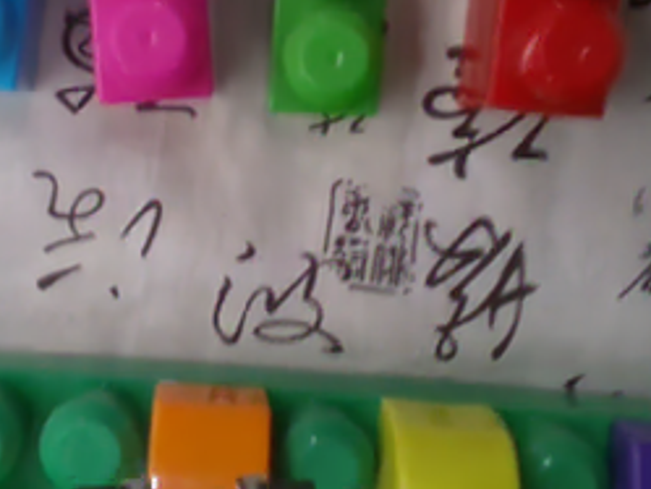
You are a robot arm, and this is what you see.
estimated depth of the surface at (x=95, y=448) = 31.2 centimeters.
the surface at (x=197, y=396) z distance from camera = 32.1 centimeters.
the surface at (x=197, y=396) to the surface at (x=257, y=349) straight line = 3.5 centimeters.
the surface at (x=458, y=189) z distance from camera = 35.3 centimeters.
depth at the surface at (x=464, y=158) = 35.3 centimeters.
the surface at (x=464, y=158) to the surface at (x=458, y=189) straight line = 0.9 centimeters.
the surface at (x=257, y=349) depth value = 35.1 centimeters.
